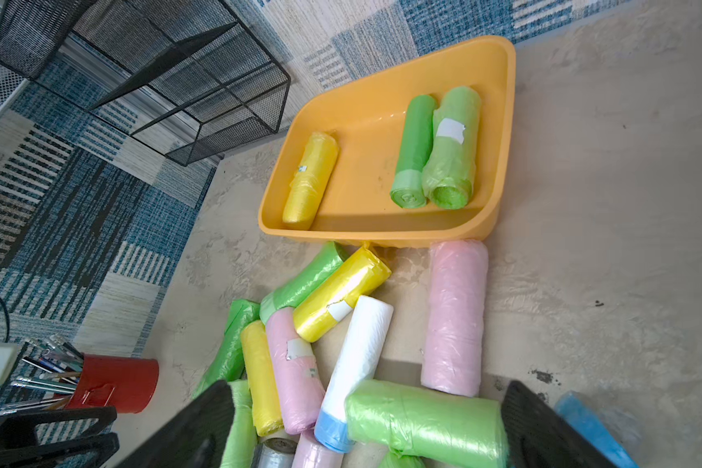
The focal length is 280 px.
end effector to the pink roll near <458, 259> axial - 0.18 m
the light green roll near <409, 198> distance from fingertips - 0.28 m
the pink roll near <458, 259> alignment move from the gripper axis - right: 0.09 m / down: 0.05 m
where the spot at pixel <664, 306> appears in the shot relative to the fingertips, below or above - above
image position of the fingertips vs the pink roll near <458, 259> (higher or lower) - lower
